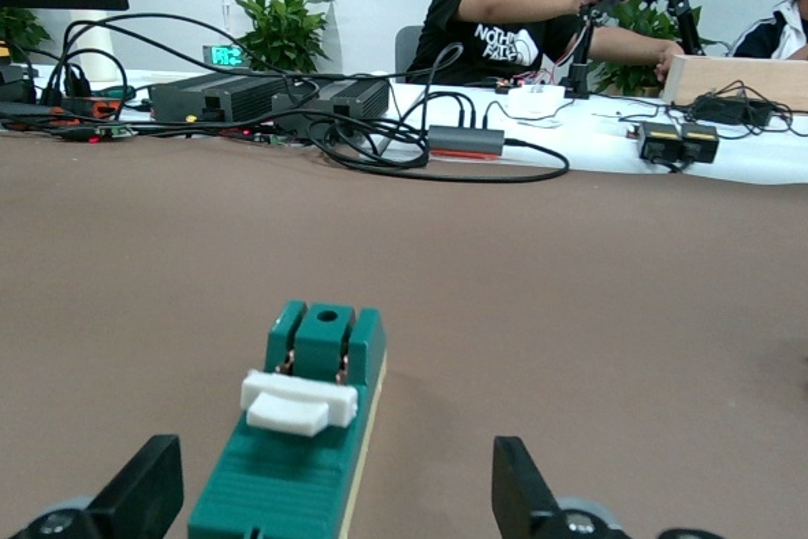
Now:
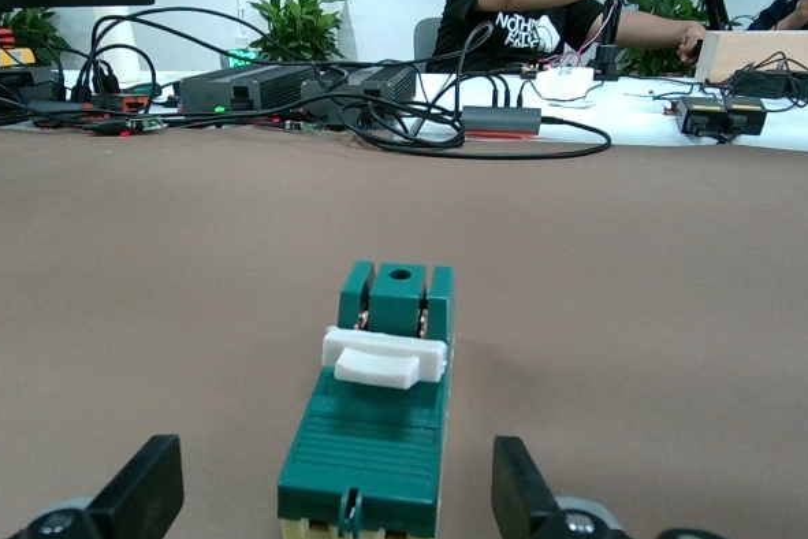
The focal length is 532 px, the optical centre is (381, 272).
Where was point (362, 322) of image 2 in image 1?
[288, 362]
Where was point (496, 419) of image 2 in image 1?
[413, 453]
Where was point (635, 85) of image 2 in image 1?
[604, 105]
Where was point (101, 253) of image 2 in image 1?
[56, 272]
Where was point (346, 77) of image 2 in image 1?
[317, 91]
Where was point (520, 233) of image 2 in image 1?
[466, 262]
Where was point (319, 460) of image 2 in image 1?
[228, 500]
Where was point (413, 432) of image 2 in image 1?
[320, 474]
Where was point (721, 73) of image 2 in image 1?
[686, 96]
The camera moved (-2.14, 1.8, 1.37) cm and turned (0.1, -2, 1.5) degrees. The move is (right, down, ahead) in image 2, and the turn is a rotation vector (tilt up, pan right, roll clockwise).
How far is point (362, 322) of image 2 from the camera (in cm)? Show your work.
In image 1: (288, 362)
Lens distortion: small
Corrected for the turn = (288, 362) rotated by (-0.1, 2, -1.5) degrees = (309, 365)
Parallax in x = 309 - 362 = -53 px
Pixels from centre = 309 - 381 = -72 px
Depth = (focal length * move right - pixels from centre * move ahead) / parallax = (532 * (-2.14) - (-72) * 1.37) / (-53) = (-1138.48 - (-98.64)) / (-53) = -1039.84 / (-53) = 19.6 cm
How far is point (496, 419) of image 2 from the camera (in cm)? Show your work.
In image 1: (413, 453)
Lens distortion: small
Corrected for the turn = (413, 453) rotated by (-0.1, 2, -1.5) degrees = (436, 453)
Parallax in x = 436 - 496 = -60 px
Pixels from centre = 436 - 381 = 55 px
Depth = (focal length * move right - pixels from centre * move ahead) / parallax = (532 * (-2.14) - 55 * 1.37) / (-60) = (-1138.48 - 75.35) / (-60) = -1213.83 / (-60) = 20.2 cm
